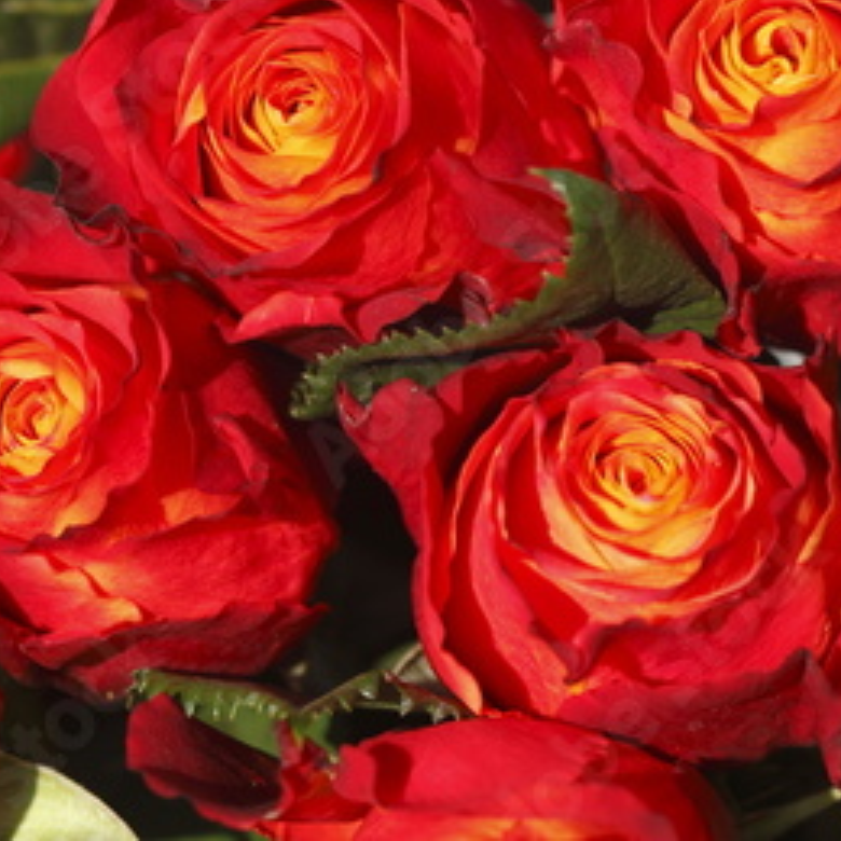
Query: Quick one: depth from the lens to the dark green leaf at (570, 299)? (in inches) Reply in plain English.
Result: Measured from the camera, the dark green leaf at (570, 299) is 13.1 inches away.
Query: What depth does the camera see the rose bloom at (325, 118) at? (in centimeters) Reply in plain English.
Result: The distance from the camera to the rose bloom at (325, 118) is 33.9 centimeters.
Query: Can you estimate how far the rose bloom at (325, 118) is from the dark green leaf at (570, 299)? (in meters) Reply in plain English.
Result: The straight-line distance between the dark green leaf at (570, 299) and the rose bloom at (325, 118) is 0.035 meters.
